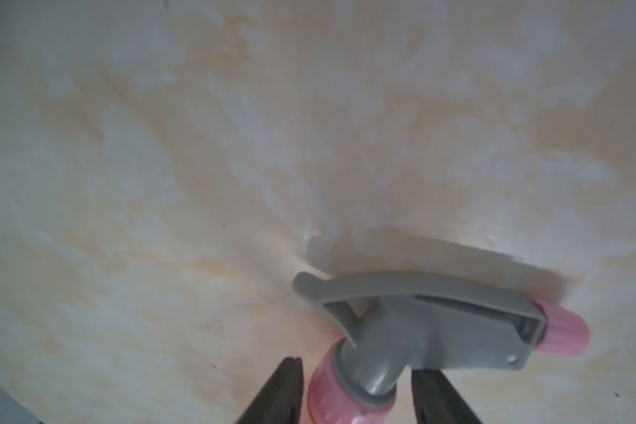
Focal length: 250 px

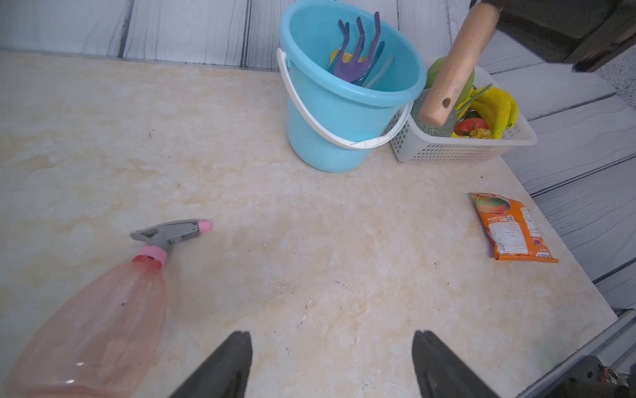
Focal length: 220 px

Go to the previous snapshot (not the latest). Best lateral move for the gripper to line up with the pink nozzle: right.
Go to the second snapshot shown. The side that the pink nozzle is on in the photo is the left.
